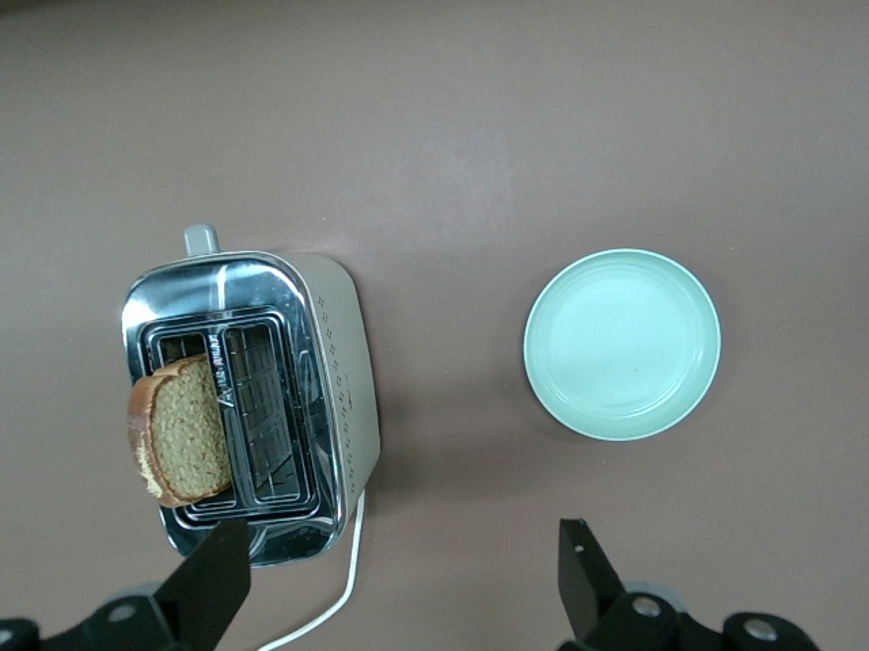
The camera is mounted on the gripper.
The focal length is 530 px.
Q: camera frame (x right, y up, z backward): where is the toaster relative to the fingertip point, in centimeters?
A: [-11.0, 6.6, -22.6]
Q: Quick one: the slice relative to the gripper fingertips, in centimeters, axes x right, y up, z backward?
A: [-18.2, 0.2, -21.4]
